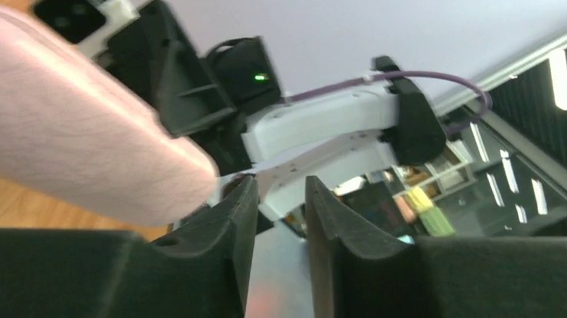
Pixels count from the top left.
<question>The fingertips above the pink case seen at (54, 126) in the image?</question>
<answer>No.</answer>
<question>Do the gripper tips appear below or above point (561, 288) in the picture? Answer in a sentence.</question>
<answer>In the picture, the gripper tips are above point (561, 288).</answer>
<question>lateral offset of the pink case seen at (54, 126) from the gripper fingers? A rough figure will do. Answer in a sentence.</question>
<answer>Measured left/right from the fingertips, the pink case seen at (54, 126) sits 10 centimeters left.</answer>
